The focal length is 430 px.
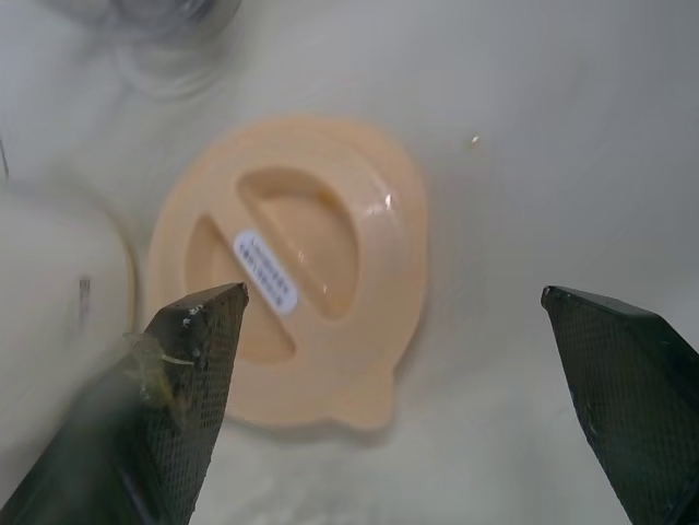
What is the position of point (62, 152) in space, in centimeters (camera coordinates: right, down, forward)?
(-16.8, -6.7, 25.1)

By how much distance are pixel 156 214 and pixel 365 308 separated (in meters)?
0.129

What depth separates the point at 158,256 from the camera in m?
0.195

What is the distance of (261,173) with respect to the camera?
0.179m

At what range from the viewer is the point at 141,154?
0.756 feet

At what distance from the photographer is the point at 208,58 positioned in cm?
22.3

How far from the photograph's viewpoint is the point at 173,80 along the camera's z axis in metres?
0.229

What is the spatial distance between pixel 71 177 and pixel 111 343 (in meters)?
0.108

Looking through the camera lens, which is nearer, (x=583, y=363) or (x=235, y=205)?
(x=583, y=363)

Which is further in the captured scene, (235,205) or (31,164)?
(31,164)

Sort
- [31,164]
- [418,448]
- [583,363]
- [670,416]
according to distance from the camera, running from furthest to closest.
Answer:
[31,164], [418,448], [583,363], [670,416]

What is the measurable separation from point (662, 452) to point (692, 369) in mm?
13

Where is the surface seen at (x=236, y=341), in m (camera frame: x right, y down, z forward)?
(-0.024, 0.016, 0.094)

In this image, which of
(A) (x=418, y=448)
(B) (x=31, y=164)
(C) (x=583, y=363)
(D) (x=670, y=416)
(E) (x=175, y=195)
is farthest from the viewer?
(B) (x=31, y=164)

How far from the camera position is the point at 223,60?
22.0 centimetres

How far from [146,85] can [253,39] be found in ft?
0.224

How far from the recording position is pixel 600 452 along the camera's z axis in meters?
0.078

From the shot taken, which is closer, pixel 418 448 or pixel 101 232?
pixel 418 448

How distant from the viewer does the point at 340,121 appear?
0.564 ft

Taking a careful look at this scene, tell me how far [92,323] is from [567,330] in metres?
0.193

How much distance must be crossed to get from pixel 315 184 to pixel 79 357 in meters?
0.130

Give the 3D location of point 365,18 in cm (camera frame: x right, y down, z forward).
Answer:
(0.8, -11.3, 19.5)

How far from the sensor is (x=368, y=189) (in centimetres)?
16.7
